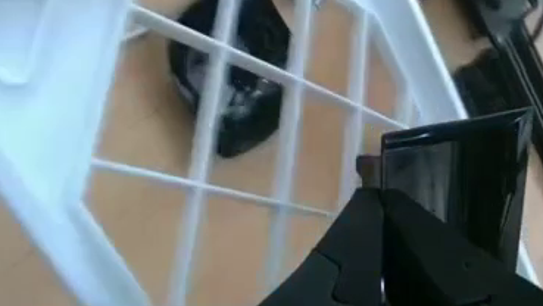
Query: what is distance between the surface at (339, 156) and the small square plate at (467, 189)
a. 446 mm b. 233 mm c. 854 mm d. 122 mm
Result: b. 233 mm
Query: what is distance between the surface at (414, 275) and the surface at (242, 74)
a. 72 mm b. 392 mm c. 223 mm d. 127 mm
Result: c. 223 mm
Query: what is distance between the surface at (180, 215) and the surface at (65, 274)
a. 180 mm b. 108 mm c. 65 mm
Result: a. 180 mm
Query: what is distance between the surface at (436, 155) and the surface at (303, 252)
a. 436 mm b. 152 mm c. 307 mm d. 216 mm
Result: d. 216 mm
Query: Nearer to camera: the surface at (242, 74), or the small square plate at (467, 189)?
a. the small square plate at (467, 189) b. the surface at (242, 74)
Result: a. the small square plate at (467, 189)
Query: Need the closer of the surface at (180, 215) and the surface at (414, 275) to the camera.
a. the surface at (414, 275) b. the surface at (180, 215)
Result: a. the surface at (414, 275)
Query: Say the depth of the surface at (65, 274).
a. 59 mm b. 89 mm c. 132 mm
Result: b. 89 mm
